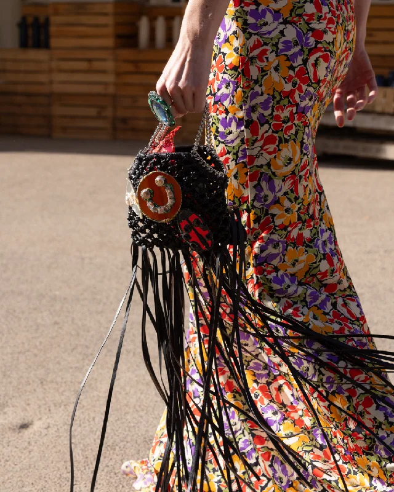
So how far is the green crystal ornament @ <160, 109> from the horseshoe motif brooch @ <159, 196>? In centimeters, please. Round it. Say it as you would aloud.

fourteen centimetres

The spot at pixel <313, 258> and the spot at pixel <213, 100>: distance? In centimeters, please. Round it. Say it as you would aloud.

thirty-three centimetres

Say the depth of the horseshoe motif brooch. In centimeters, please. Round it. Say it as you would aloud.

one hundred eighty-seven centimetres

